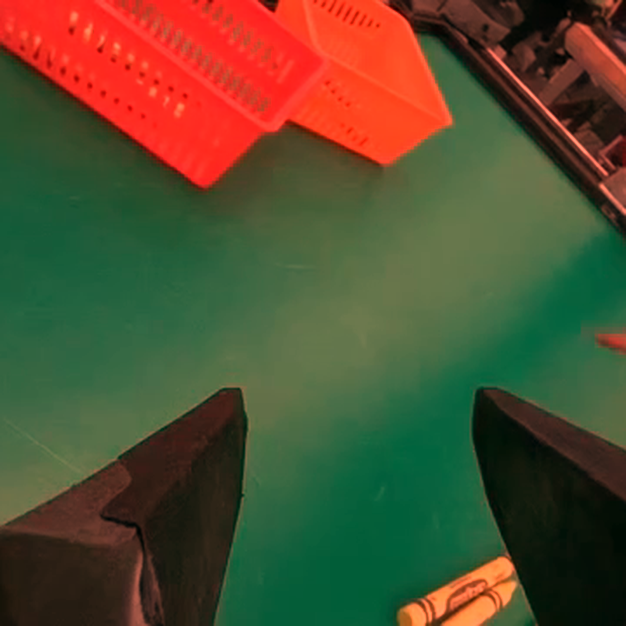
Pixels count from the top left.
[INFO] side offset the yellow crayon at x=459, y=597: 2 inches to the right
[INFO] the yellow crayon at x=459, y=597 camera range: 8 inches
